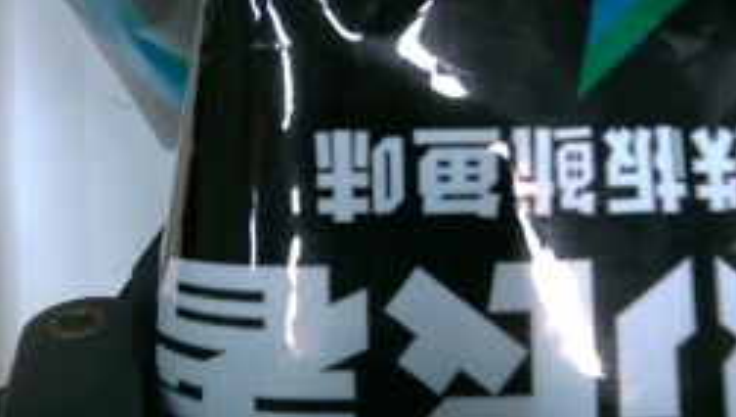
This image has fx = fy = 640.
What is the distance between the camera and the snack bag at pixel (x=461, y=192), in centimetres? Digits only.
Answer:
6
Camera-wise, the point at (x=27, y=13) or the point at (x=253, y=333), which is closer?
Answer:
point at (x=253, y=333)
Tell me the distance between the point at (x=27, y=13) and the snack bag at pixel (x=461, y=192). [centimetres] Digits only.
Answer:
14
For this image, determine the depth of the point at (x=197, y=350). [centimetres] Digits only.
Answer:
7
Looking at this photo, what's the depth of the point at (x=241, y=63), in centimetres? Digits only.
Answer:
6
